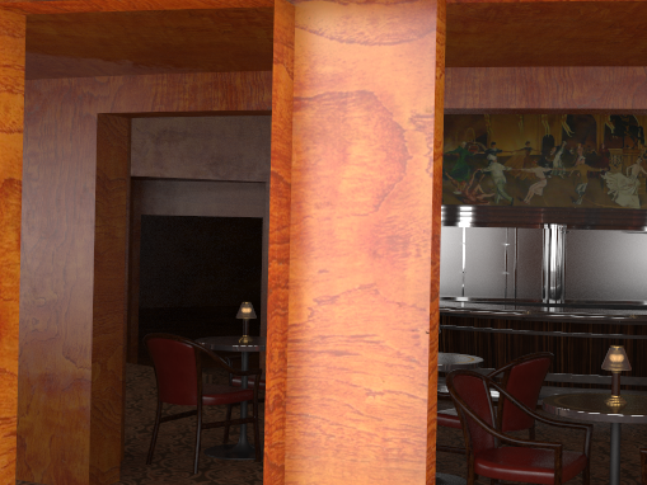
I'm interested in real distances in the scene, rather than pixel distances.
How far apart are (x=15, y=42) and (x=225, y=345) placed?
154 inches

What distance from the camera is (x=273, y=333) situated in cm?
298

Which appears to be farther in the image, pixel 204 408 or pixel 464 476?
pixel 204 408

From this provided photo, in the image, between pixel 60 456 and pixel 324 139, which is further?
pixel 60 456

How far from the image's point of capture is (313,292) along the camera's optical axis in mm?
3067

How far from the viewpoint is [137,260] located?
15.0 metres

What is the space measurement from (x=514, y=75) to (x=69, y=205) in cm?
256

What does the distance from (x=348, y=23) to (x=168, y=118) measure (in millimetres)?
11109

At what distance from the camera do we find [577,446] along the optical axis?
7.65 meters

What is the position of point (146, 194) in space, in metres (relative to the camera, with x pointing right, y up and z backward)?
(-2.31, 0.63, -15.01)

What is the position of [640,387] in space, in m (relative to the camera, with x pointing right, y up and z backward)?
(3.34, -1.54, -11.70)

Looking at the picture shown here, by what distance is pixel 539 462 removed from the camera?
192 inches

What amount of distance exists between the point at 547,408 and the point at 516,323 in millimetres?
7326

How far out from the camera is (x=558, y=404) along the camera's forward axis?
4772mm

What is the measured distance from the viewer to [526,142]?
1459 cm

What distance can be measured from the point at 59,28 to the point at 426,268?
7.91 ft

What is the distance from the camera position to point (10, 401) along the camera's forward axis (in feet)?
10.9

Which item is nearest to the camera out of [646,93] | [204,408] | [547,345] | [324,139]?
[324,139]

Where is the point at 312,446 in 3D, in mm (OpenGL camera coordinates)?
(-30, -553, -3069)

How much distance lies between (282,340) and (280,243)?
27 cm

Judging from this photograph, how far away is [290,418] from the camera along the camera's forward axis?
3.08m

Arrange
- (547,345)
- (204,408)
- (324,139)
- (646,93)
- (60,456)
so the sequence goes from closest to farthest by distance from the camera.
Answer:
1. (324,139)
2. (646,93)
3. (60,456)
4. (204,408)
5. (547,345)

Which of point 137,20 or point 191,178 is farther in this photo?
point 191,178
